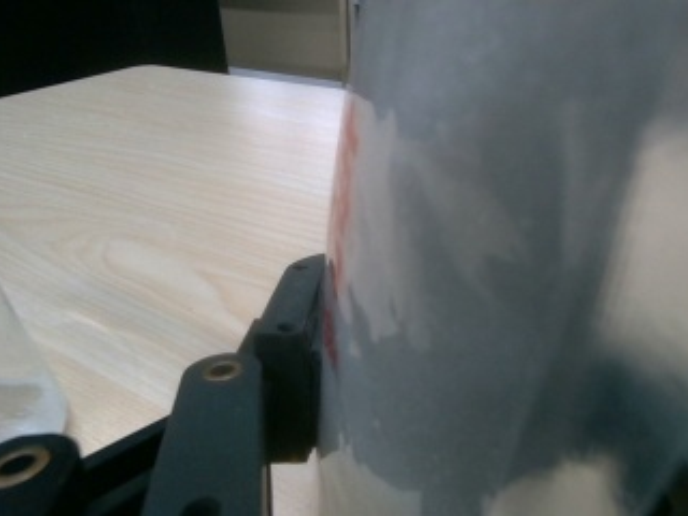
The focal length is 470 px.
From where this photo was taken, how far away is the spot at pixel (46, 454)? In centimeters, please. 6.0cm
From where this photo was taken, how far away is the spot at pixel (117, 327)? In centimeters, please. 21.2cm
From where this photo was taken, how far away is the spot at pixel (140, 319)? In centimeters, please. 21.6cm
